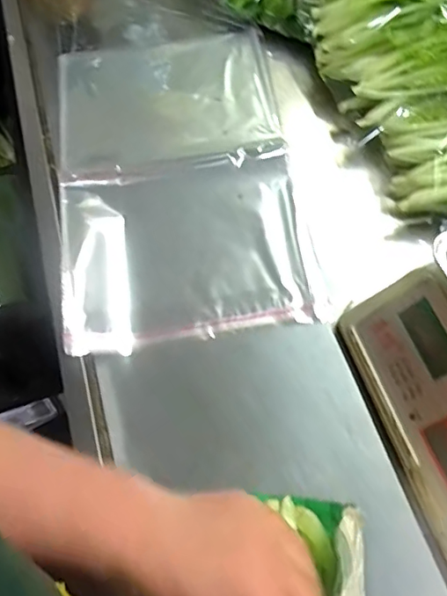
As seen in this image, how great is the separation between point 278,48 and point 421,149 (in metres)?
0.25

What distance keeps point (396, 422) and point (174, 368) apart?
18.9 centimetres

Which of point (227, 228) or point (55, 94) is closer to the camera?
point (227, 228)

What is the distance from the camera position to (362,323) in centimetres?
47.3

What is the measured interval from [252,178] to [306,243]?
0.09 meters

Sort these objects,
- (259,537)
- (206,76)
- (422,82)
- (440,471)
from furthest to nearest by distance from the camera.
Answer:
(206,76) → (422,82) → (440,471) → (259,537)

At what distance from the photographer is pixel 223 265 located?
0.54 m

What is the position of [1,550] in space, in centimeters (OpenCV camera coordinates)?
(-9.6, 10.8, 25.5)

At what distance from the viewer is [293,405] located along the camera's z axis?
48.1 cm

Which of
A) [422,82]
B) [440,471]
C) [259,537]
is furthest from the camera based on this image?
[422,82]

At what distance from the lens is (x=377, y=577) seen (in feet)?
1.45

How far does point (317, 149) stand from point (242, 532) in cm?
41.0

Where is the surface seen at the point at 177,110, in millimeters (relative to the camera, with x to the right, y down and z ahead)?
(-56, -226, 631)

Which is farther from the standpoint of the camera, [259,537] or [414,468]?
[414,468]

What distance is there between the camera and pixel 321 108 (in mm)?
614

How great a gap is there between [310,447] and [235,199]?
25.0 centimetres

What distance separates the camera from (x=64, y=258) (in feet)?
1.68

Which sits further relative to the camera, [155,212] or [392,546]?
[155,212]

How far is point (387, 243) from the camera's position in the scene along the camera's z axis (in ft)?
1.85

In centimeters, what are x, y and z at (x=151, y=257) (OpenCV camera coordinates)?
(-7.1, -4.2, 54.0)

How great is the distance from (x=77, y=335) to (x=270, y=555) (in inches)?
9.27

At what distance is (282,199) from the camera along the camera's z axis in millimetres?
560

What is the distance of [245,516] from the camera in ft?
1.16
